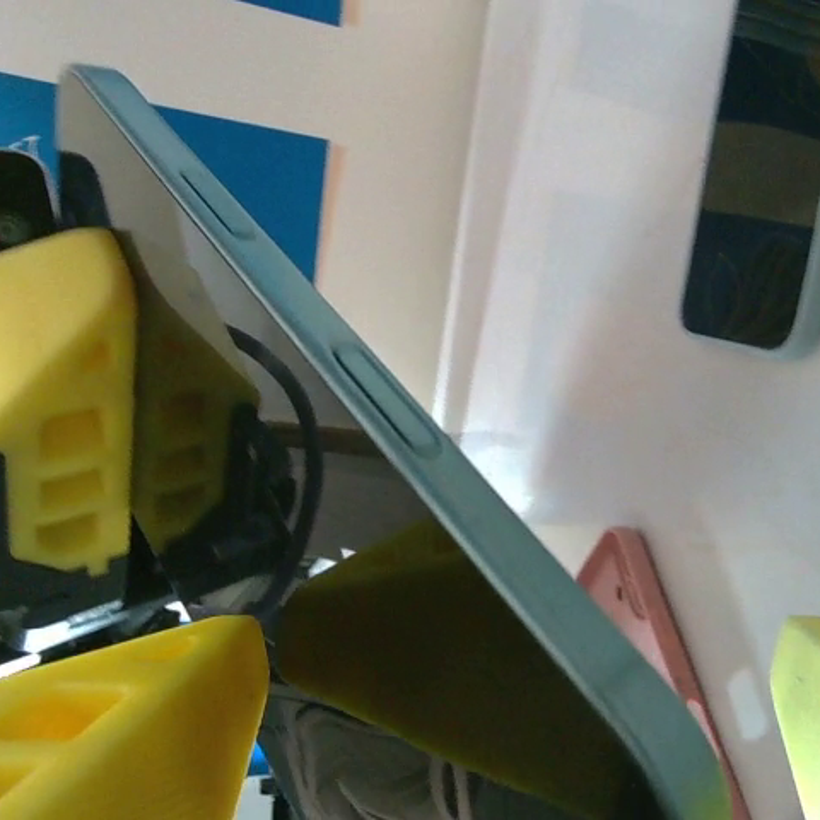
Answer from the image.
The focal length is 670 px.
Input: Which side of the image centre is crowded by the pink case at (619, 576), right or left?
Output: Right
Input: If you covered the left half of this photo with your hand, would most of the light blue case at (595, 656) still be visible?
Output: Yes
